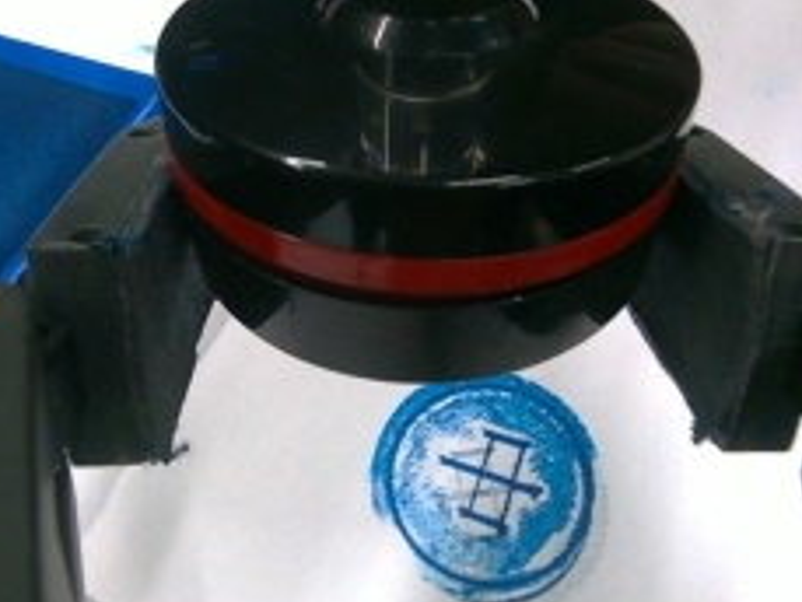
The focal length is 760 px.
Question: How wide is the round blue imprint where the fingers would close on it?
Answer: 1.7 in.

